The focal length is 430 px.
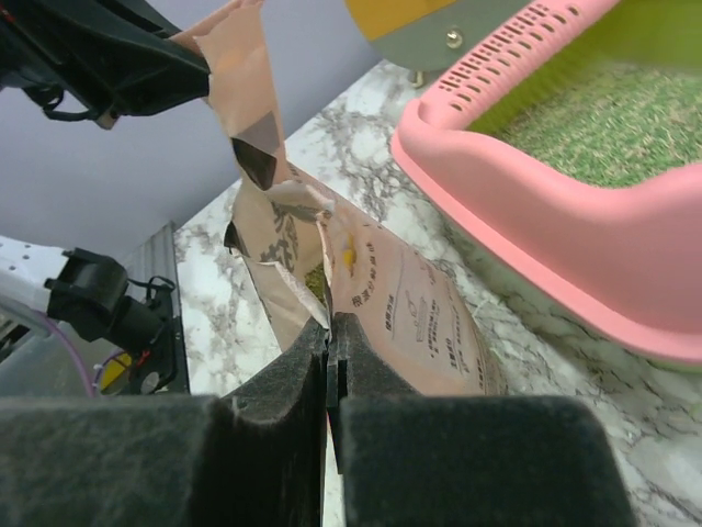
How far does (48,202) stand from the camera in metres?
0.73

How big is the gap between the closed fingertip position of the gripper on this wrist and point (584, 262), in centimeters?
14.1

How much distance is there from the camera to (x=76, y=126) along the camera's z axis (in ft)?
2.24

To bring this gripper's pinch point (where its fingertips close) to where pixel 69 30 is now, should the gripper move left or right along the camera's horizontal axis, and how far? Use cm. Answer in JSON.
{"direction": "left", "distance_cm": 15.6}

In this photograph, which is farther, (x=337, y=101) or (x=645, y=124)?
(x=337, y=101)

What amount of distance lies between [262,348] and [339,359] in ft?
1.27

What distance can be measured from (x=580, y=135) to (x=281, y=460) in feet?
1.42

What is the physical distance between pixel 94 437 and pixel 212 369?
1.622 ft

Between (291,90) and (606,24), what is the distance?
1.659 feet

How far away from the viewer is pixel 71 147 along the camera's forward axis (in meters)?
0.70

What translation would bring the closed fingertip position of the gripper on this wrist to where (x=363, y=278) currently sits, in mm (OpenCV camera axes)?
(11, -13, 25)

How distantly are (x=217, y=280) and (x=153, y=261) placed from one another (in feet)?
0.72

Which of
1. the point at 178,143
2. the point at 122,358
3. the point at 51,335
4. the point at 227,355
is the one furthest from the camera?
the point at 51,335

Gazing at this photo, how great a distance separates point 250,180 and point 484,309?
0.24 metres

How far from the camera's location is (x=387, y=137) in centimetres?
59.1

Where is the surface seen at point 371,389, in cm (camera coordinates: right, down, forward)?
(0.3, 2.4, 8.2)

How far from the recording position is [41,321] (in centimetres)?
75.5

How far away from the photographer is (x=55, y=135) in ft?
2.23

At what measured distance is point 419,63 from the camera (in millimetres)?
581

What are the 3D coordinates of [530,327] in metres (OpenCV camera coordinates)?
(0.134, 0.047, 0.325)

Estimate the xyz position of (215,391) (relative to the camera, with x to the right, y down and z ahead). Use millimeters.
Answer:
(-150, 137, 469)

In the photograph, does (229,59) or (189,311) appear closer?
(229,59)

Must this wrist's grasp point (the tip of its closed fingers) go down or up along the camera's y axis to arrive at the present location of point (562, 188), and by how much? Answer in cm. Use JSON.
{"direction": "up", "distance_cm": 5.5}

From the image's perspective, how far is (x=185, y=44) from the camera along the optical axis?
0.26 meters

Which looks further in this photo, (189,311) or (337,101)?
(337,101)

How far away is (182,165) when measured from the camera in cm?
76.9

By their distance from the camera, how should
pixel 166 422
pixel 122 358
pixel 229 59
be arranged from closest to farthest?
pixel 166 422
pixel 229 59
pixel 122 358
